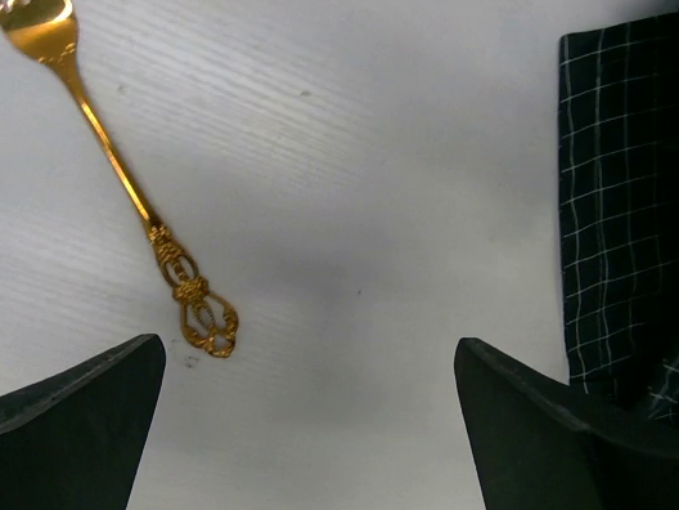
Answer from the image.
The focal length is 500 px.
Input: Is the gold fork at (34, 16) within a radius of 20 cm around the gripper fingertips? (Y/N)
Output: Y
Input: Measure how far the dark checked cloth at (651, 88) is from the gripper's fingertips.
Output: ~22.1 cm
